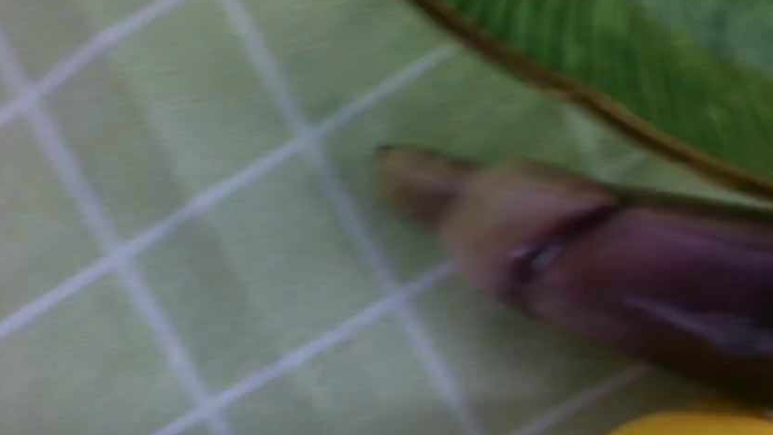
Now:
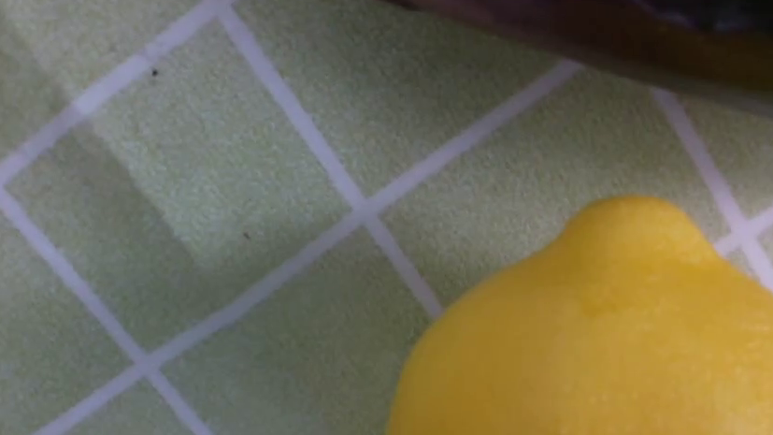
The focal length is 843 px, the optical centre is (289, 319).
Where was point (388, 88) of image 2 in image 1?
[513, 366]
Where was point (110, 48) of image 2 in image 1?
[312, 322]
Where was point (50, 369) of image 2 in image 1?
out of view
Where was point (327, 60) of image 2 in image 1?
[469, 343]
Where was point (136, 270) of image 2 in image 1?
out of view
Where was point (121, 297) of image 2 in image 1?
out of view
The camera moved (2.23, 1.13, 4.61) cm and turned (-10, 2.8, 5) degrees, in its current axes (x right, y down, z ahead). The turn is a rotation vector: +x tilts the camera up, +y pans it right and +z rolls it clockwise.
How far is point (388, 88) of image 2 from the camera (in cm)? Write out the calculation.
Same point in image 1: (513, 366)
Lens distortion: small
With the camera's turn undone = (513, 366) rotated by (10, -2.8, -5) degrees = (468, 201)
Shift in y = 201 - 88 = 113 px
Pixels from centre = 201 - 319 = -118 px
Depth = (focal length × move down - pixels from centre × move ahead) / shift = (843 × 1.13 - (-118) × 4.61) / 113 = (952.59 - (-543.98)) / 113 = 1496.57 / 113 = 13.2 cm
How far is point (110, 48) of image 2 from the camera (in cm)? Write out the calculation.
Same point in image 1: (312, 322)
Lens distortion: small
With the camera's turn undone = (312, 322) rotated by (10, -2.8, -5) degrees = (264, 173)
Shift in x = 264 - 110 = 154 px
Pixels from centre = 264 - 289 = -25 px
Depth = (focal length × move right - pixels from centre × move ahead) / shift = (843 × 2.23 - (-25) × 4.61) / 154 = (1879.89 - (-115.25)) / 154 = 1995.14 / 154 = 13.0 cm
